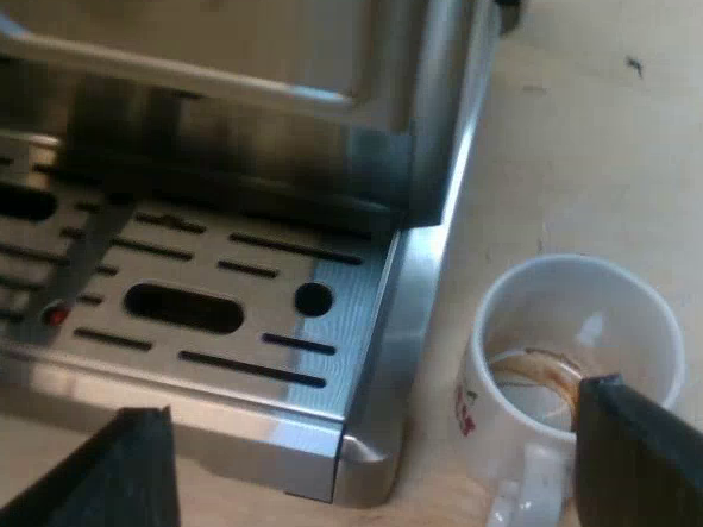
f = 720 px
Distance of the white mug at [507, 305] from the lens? 31.9 centimetres
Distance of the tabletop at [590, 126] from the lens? 47.7 centimetres
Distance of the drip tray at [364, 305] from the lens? 33.7 centimetres
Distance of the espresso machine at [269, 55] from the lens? 27.0 centimetres
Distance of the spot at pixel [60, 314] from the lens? 33.2 centimetres
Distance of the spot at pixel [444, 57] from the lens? 28.6 centimetres
